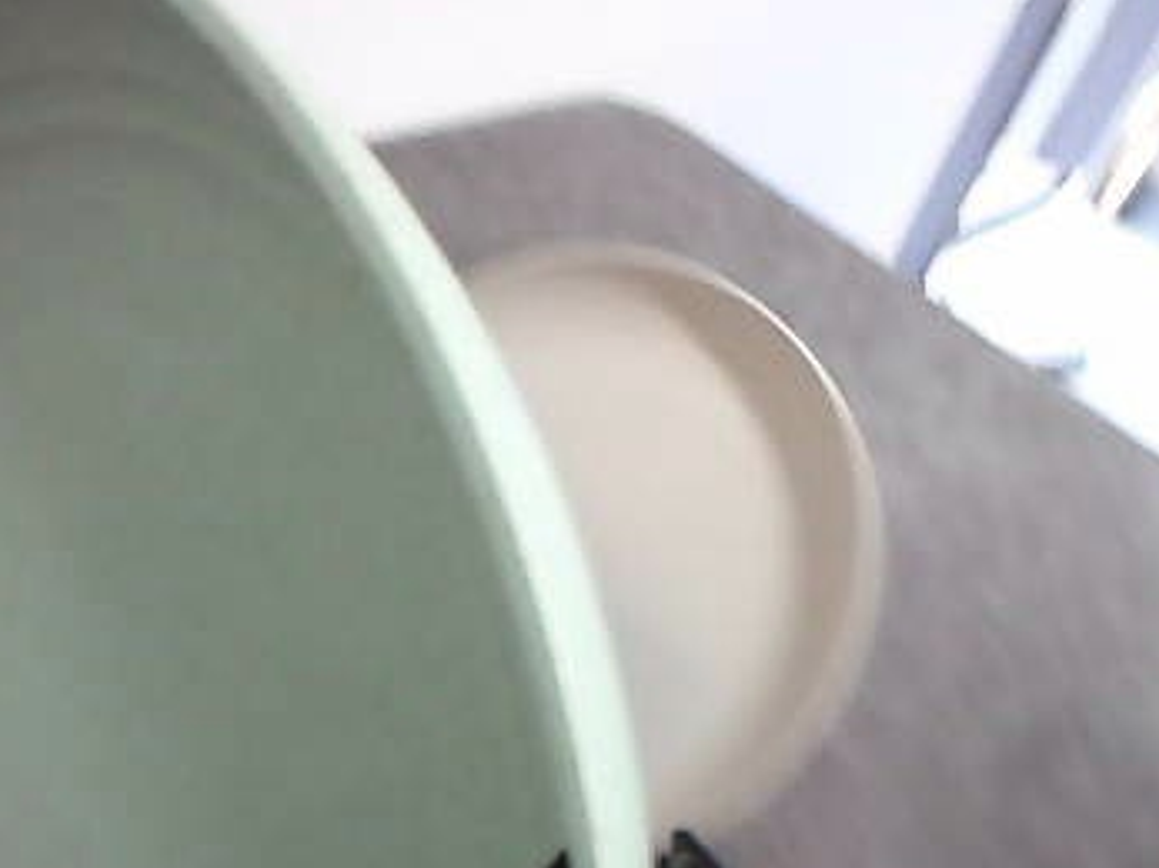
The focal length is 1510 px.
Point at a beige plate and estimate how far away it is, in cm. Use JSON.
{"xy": [693, 545], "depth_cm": 49.7}
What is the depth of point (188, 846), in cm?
18.1
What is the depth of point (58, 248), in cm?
18.0
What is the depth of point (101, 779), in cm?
18.9
